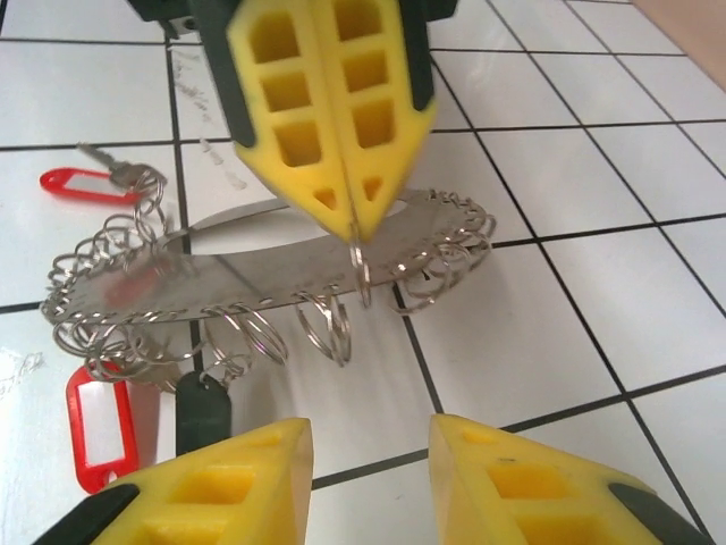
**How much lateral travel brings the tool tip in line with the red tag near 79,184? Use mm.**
left: 150 millimetres

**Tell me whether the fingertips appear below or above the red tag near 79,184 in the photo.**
below

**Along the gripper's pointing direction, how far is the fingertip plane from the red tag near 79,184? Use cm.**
~16.0 centimetres

